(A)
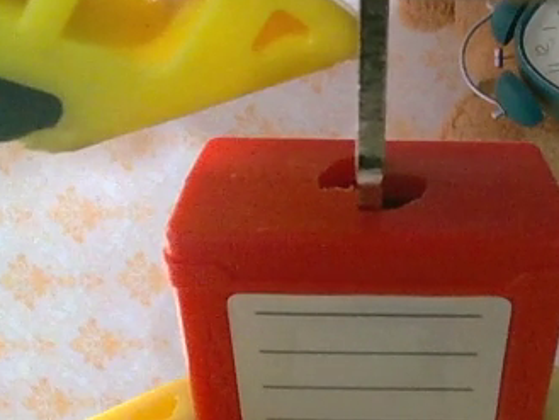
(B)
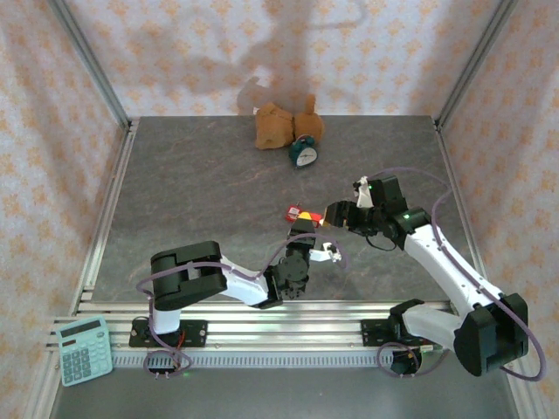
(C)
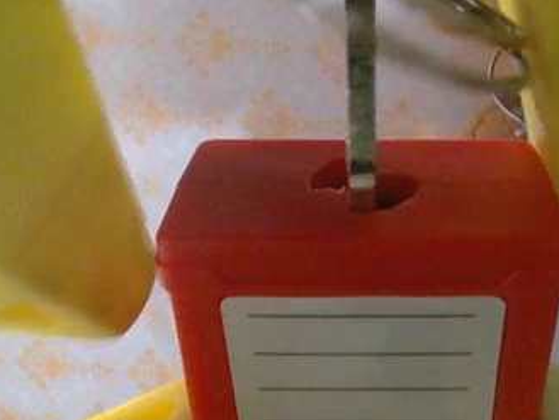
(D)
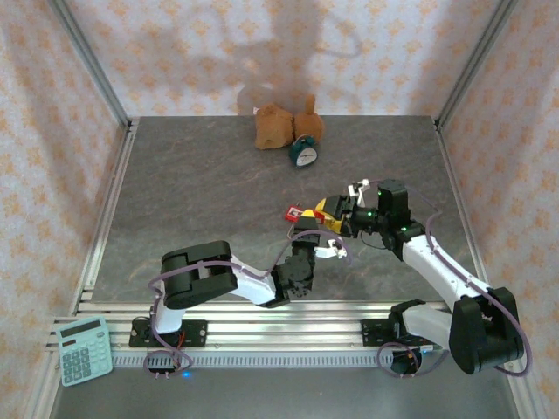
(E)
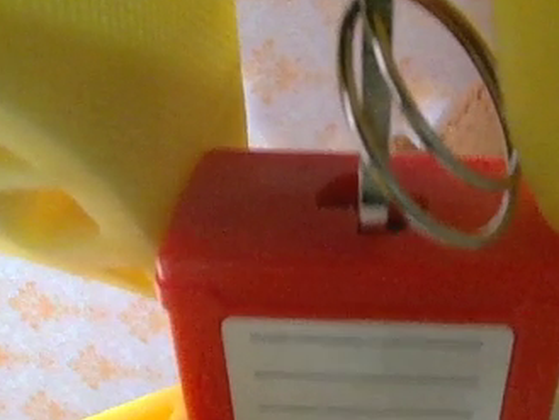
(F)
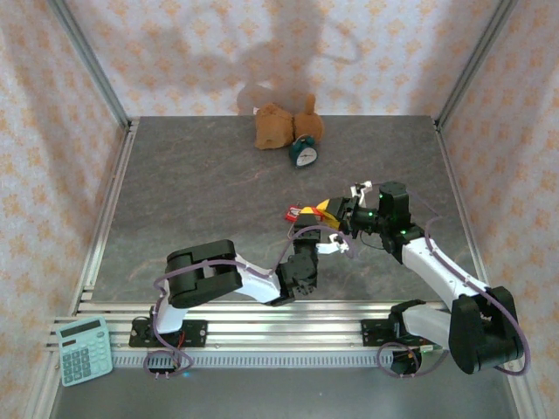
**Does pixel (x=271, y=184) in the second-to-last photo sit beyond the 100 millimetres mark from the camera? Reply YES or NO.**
NO

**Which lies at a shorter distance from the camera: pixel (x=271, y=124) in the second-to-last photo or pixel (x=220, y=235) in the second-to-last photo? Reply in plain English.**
Of pixel (x=271, y=124) in the second-to-last photo and pixel (x=220, y=235) in the second-to-last photo, the one in front from the camera's view is pixel (x=220, y=235) in the second-to-last photo.

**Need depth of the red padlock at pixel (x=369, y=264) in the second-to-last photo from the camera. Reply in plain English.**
Relative to the camera, the red padlock at pixel (x=369, y=264) in the second-to-last photo sits at a depth of 59 millimetres.

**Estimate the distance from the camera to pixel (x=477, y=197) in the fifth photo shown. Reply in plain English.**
Pixel (x=477, y=197) in the fifth photo shown sits 62 millimetres from the camera.

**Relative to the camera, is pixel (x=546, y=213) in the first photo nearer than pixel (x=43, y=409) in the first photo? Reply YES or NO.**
YES

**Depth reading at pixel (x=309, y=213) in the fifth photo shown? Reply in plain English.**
As far as I can tell, pixel (x=309, y=213) in the fifth photo shown is 64 millimetres from the camera.

